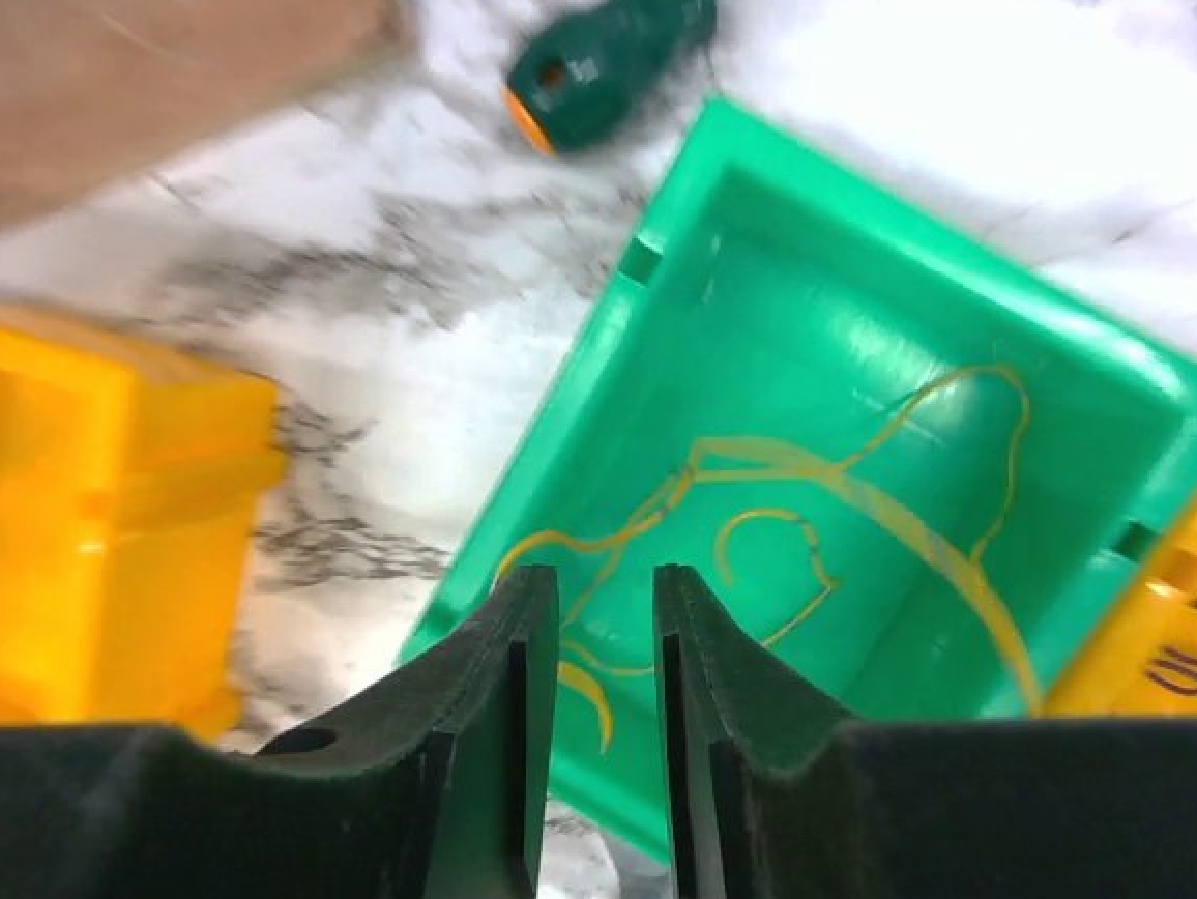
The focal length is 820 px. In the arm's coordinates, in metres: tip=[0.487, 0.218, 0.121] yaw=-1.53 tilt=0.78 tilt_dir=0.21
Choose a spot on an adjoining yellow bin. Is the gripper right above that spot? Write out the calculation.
Adjoining yellow bin: pixel (123, 460)
Going straight down, the gripper lands at: (669, 506)
Offset right in the image ≈ -0.122 m
Offset up in the image ≈ 0.019 m
Image right, in the arm's axes = (cos(yaw), sin(yaw)) = (cos(-1.53), sin(-1.53)) = (0.041, -0.999)
Image up, in the arm's axes = (-sin(yaw), cos(yaw)) = (0.999, 0.041)
Move = offset right × image right + offset up × image up = -0.122 × (0.041, -0.999) + 0.019 × (0.999, 0.041) = (0.014, 0.123) m
Target = tip + move = (0.487, 0.218) + (0.014, 0.123) = (0.501, 0.341) m
Distance to move = √(0.014² + 0.123²) = 0.124 m
Lined up (within 0.02 m)? 0.124 ≥ 0.02, so no
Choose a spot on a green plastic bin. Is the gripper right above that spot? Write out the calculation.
Green plastic bin: pixel (781, 303)
Going straight down, the gripper lands at: (669, 506)
Offset right in the image ≈ 0.032 m
Offset up in the image ≈ 0.060 m
Image right, in the arm's axes = (cos(yaw), sin(yaw)) = (cos(-1.53), sin(-1.53)) = (0.041, -0.999)
Image up, in the arm's axes = (-sin(yaw), cos(yaw)) = (0.999, 0.041)
Move = offset right × image right + offset up × image up = 0.032 × (0.041, -0.999) + 0.060 × (0.999, 0.041) = (0.061, -0.030) m
Target = tip + move = (0.487, 0.218) + (0.061, -0.030) = (0.548, 0.188) m
Distance to move = √(0.061² + (-0.030)²) = 0.068 m
Lined up (within 0.02 m)? 0.068 ≥ 0.02, so no
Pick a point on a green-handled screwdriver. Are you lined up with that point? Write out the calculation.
Green-handled screwdriver: pixel (593, 65)
Going straight down, the gripper lands at: (669, 506)
Offset right in the image ≈ -0.015 m
Offset up in the image ≈ 0.118 m
Image right, in the arm's axes = (cos(yaw), sin(yaw)) = (cos(-1.53), sin(-1.53)) = (0.041, -0.999)
Image up, in the arm's axes = (-sin(yaw), cos(yaw)) = (0.999, 0.041)
Move = offset right × image right + offset up × image up = -0.015 × (0.041, -0.999) + 0.118 × (0.999, 0.041) = (0.117, 0.020) m
Target = tip + move = (0.487, 0.218) + (0.117, 0.020) = (0.604, 0.238) m
Distance to move = √(0.117² + 0.020²) = 0.119 m
Lined up (within 0.02 m)? 0.119 ≥ 0.02, so no
